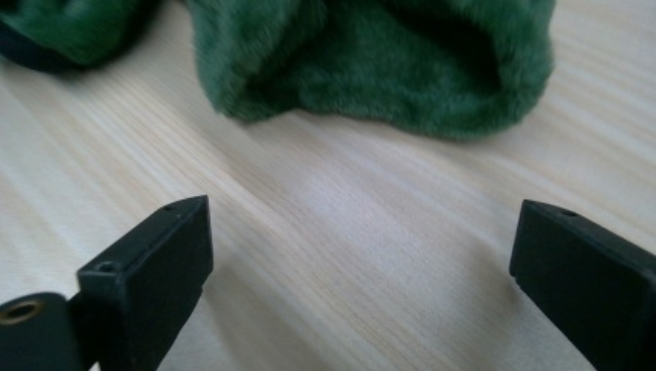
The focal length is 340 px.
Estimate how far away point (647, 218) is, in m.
0.111
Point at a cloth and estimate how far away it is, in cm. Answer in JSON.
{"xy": [372, 64], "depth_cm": 12.9}
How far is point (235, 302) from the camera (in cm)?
9.8
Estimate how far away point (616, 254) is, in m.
0.061
